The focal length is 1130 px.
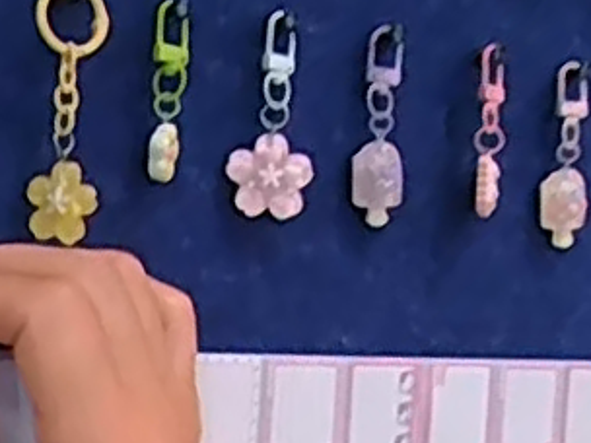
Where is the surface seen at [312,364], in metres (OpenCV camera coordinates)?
(0.006, 0.049, 0.390)

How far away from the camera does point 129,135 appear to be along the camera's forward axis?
1.189ft

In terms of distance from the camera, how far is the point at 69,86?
0.339m

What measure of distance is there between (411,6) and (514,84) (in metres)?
0.054

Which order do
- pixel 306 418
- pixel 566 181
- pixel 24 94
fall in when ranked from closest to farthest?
pixel 24 94 → pixel 306 418 → pixel 566 181

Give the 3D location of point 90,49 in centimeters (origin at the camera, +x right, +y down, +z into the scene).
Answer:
(-6.3, -5.3, 34.5)

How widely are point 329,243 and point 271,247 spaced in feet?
0.078

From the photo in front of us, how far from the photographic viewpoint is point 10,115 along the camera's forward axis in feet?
1.131

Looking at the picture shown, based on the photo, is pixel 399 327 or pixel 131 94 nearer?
pixel 131 94

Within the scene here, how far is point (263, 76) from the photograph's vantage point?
0.381m

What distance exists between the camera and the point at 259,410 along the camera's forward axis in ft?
1.251

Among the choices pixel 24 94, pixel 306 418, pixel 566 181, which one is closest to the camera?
pixel 24 94

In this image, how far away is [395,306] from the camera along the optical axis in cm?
41.3

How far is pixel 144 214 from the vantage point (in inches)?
14.42

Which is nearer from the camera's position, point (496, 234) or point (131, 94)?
point (131, 94)

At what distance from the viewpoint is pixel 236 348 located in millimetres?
384

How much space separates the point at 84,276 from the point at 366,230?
0.131m

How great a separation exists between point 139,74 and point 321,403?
12.9 cm

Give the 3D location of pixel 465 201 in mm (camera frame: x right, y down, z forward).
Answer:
(62, -7, 422)

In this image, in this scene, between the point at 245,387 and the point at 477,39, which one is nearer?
the point at 245,387

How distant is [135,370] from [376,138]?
141 mm

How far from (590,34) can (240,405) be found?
0.200 m

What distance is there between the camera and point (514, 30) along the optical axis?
0.438 m
